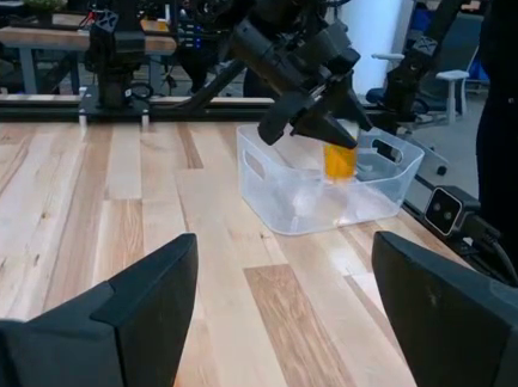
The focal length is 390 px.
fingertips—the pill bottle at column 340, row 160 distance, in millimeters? 385 mm
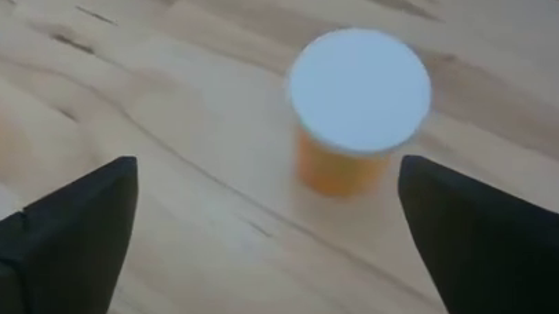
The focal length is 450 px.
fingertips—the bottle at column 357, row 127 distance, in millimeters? 43 mm
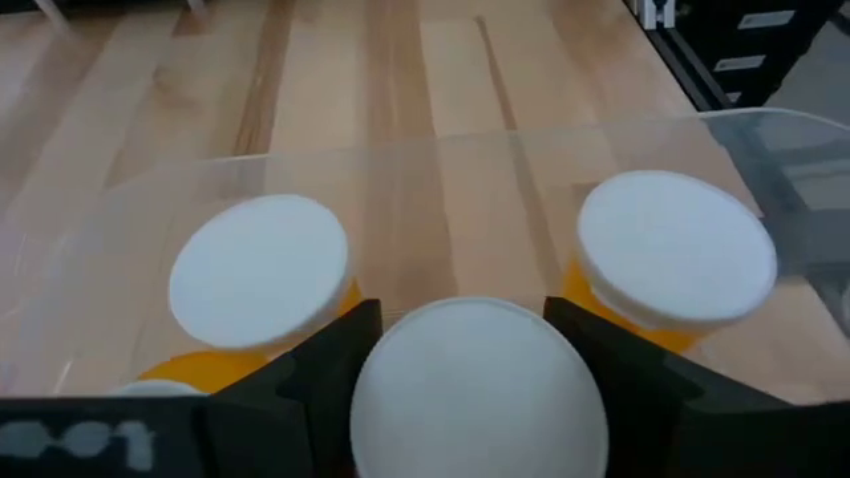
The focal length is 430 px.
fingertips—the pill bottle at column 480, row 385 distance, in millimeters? 42 mm
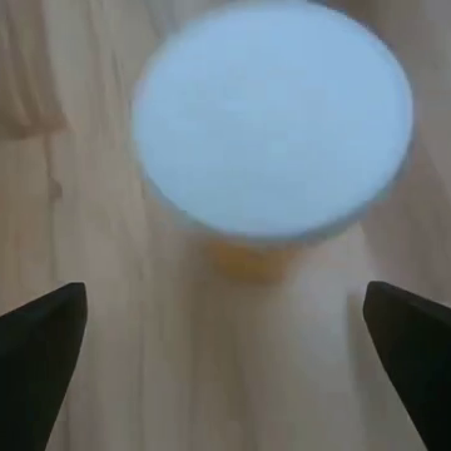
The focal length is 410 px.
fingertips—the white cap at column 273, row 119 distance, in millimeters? 54 mm
